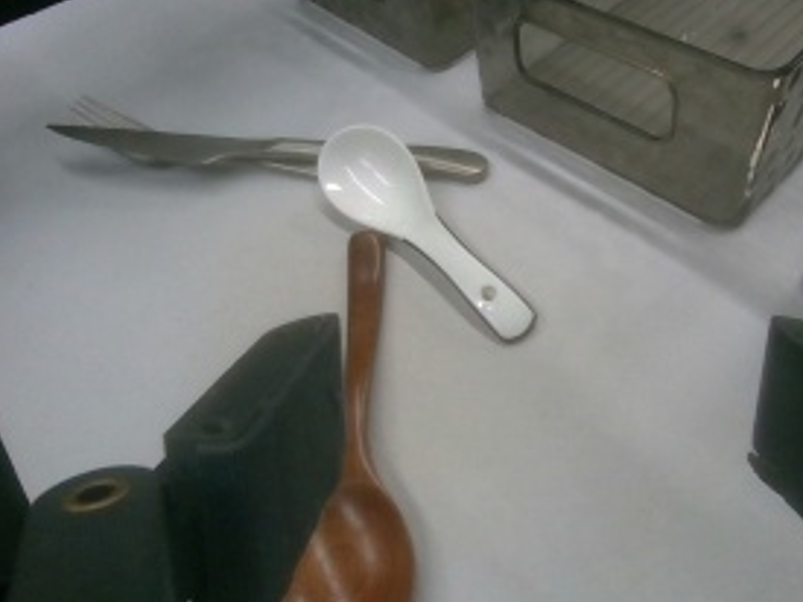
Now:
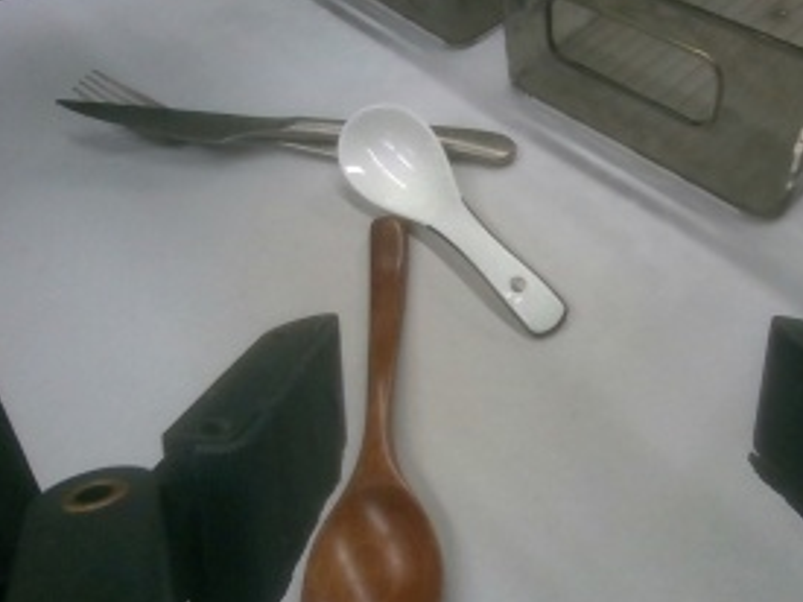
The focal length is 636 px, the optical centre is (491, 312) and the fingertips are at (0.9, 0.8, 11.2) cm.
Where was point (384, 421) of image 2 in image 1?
[359, 424]
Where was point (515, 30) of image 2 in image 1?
[486, 54]
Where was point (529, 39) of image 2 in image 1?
[500, 62]
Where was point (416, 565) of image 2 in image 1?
[389, 560]
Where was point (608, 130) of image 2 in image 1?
[576, 146]
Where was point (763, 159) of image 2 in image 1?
[722, 171]
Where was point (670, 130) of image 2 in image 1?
[634, 145]
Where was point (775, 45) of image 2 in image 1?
[723, 64]
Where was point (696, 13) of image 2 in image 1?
[650, 36]
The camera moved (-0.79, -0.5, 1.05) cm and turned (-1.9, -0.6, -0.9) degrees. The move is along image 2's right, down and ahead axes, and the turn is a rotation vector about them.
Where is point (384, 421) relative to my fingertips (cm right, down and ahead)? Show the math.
Same point in image 1: (359, 424)
Lens distortion: small, but the shift is too small to rely on once the turn is undone
Depth: about 21.3 cm
Right of the camera = (x - centre x) * depth / focal length = (384 - 491) * 21.3 / 636 = -3.6 cm
Down from the camera = (y - centre y) * depth / focal length = (421 - 312) * 21.3 / 636 = 3.7 cm
From the fingertips = (right, down, depth) - fingertips = (-3.6, 3.7, 21.3) - (0.9, 0.8, 11.2) = (-4.5, 2.9, 10.1) cm
Between the fingers? no
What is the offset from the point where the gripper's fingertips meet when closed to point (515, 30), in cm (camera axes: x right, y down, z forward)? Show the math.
Same point in image 1: (486, 54)
Lens distortion: small
Corrected for the turn = (486, 54) rotated by (1.9, 0.6, 0.9) degrees = (497, 29)
Disparity in x = 497 - 515 = -18 px
Pixels from centre = 497 - 491 = 6 px
Depth = (focal length * move right - pixels from centre * move ahead) / disparity = (636 * (-0.79) - 6 * 1.05) / (-18) = (-502.44 - 6.3) / (-18) = -508.74 / (-18) = 28.3 cm
Right of the camera = (x - centre x) * depth / focal length = (515 - 491) * 28.3 / 636 = 1.1 cm
Down from the camera = (y - centre y) * depth / focal length = (30 - 312) * 28.3 / 636 = -12.5 cm
From the fingertips = (right, down, depth) - fingertips = (1.1, -12.5, 28.3) - (0.9, 0.8, 11.2) = (0.2, -13.3, 17.1) cm
Between the fingers? no
